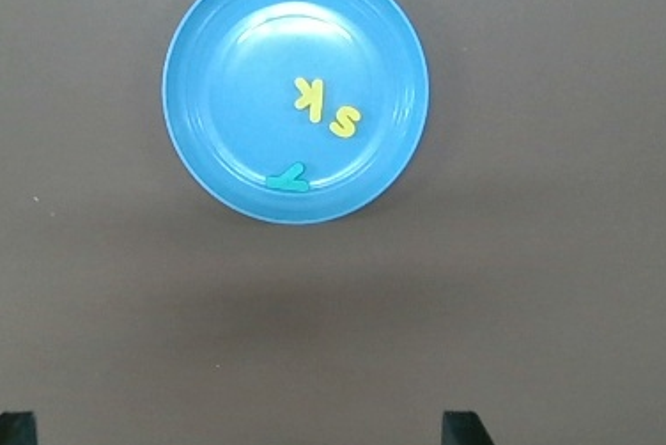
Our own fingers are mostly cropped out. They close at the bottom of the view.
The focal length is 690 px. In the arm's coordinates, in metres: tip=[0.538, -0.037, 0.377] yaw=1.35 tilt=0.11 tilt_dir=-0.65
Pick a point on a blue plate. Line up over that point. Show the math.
Blue plate: at (293, 80)
Spot straight below the gripper: (295, 155)
Error right in the image ≈ 0.000 m
Error up in the image ≈ 0.057 m
Image right, in the arm's axes = (cos(yaw), sin(yaw)) = (cos(1.35), sin(1.35)) = (0.219, 0.976)
Image up, in the arm's axes = (-sin(yaw), cos(yaw)) = (-0.976, 0.219)
Move = error right × image right + error up × image up = 0.000 × (0.219, 0.976) + 0.057 × (-0.976, 0.219) = (-0.056, 0.012) m
Goal = tip + move = (0.538, -0.037) + (-0.056, 0.012) = (0.482, -0.025) m
Distance to move = √((-0.056)² + 0.012²) = 0.057 m
Lined up to begin with (within 0.02 m)? 0.057 ≥ 0.02, so no
